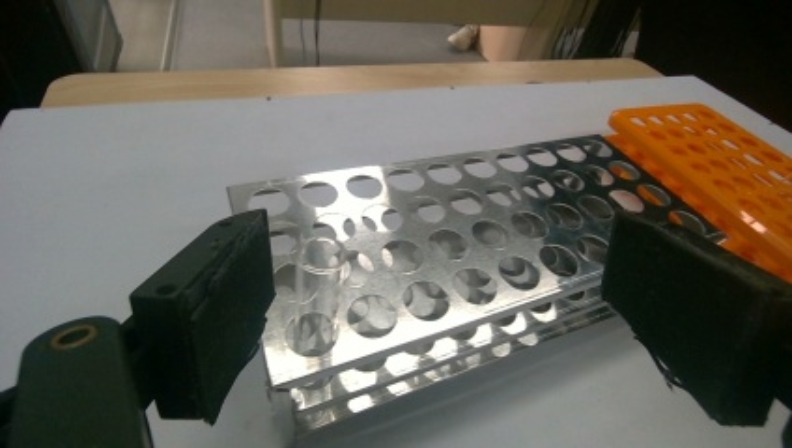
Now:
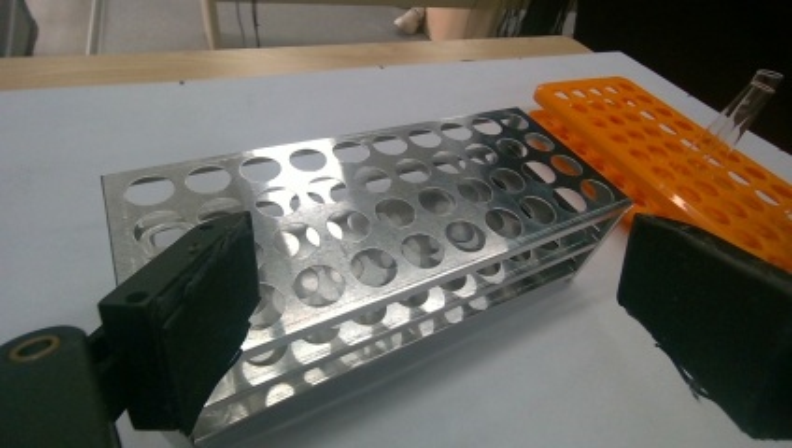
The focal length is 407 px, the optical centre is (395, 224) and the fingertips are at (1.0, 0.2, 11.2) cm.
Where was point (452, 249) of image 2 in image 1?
[505, 285]
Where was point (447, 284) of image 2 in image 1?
[497, 321]
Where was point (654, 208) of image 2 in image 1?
[739, 239]
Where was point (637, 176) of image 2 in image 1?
[722, 207]
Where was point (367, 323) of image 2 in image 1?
[417, 353]
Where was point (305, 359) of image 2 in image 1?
[352, 386]
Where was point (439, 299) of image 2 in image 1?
[487, 335]
